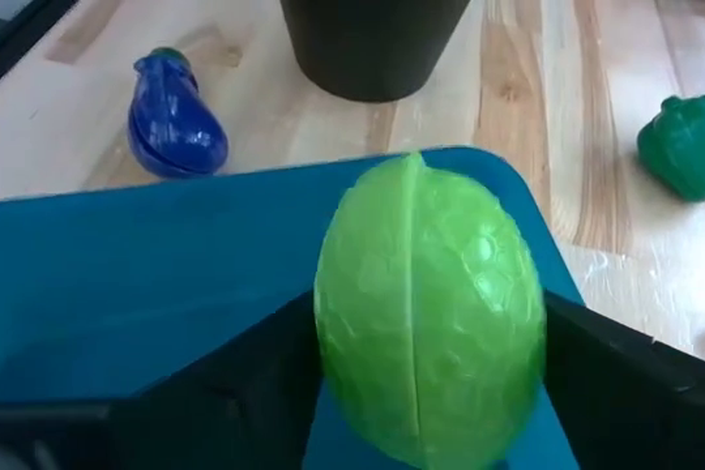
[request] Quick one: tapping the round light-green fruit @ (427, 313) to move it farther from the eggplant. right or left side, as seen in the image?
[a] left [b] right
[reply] [a] left
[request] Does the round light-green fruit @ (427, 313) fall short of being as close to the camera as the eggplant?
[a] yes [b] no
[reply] [b] no
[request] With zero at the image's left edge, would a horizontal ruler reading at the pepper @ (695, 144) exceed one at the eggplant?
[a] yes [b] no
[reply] [a] yes
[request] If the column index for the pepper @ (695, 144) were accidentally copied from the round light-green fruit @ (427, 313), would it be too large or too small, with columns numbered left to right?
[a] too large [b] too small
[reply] [b] too small
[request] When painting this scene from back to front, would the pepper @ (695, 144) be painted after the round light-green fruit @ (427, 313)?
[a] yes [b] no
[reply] [b] no
